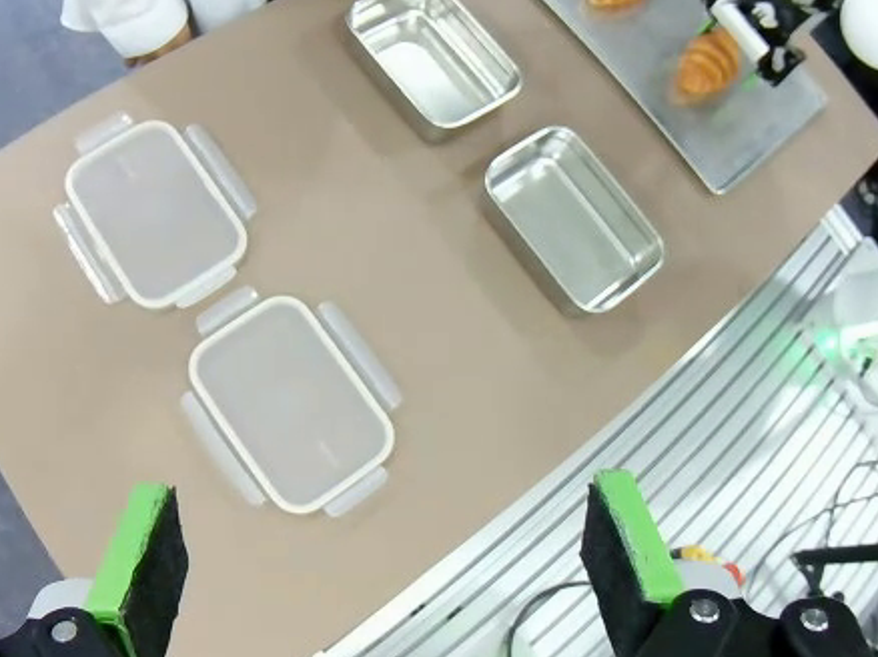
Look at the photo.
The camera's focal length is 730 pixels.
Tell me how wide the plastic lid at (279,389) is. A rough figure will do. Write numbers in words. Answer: Thirteen centimetres.
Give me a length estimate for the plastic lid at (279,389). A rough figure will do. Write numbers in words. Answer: Nineteen centimetres.
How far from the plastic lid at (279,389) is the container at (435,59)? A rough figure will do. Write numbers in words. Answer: Forty-one centimetres.
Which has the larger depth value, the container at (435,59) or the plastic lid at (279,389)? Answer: The container.
